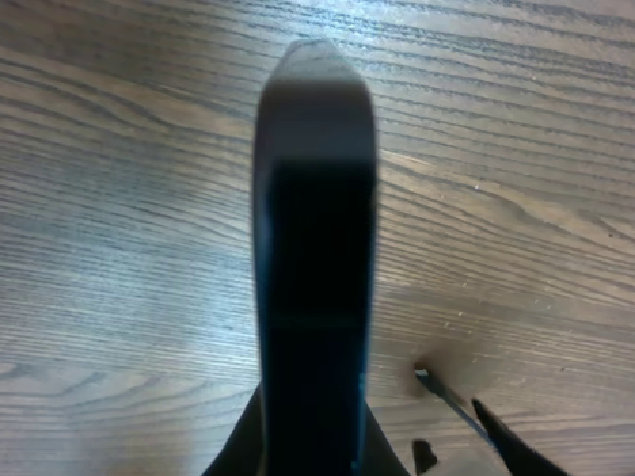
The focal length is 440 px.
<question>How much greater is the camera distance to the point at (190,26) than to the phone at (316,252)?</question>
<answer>roughly 123mm</answer>
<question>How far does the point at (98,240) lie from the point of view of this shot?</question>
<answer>roughly 209mm</answer>
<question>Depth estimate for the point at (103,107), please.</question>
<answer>roughly 181mm</answer>
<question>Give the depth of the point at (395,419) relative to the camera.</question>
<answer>roughly 319mm</answer>
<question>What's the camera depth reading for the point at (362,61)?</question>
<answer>roughly 191mm</answer>
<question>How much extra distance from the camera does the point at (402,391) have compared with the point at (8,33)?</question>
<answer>roughly 143mm</answer>
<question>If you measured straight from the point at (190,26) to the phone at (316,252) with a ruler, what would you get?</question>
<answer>roughly 157mm</answer>
